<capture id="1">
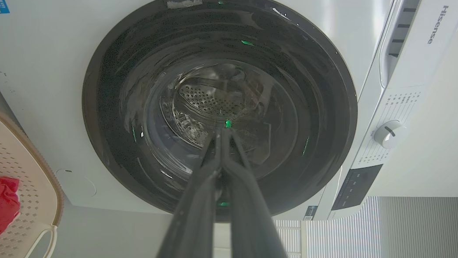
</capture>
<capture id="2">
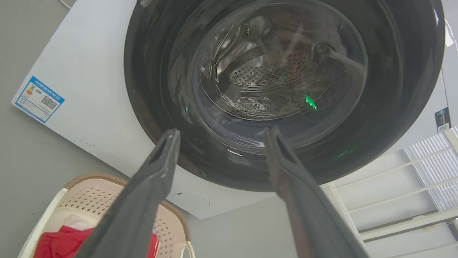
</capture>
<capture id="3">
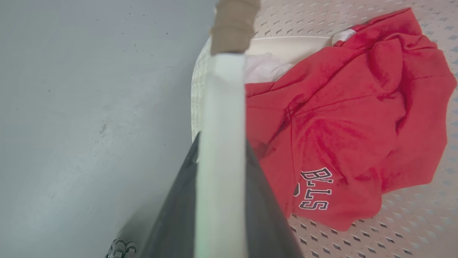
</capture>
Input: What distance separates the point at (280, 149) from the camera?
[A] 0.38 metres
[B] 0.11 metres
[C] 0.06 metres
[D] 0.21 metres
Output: D
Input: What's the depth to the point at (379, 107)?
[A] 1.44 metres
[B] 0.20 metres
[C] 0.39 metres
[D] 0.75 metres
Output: B
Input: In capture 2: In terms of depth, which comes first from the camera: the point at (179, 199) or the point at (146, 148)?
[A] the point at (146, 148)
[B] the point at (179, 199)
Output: A
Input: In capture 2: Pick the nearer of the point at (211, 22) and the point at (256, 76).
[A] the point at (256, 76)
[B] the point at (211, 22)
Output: B
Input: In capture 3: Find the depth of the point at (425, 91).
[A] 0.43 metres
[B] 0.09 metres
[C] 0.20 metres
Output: C
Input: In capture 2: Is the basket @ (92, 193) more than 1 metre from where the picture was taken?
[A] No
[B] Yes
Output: A
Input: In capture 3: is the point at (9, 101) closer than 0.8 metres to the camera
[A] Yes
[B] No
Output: A
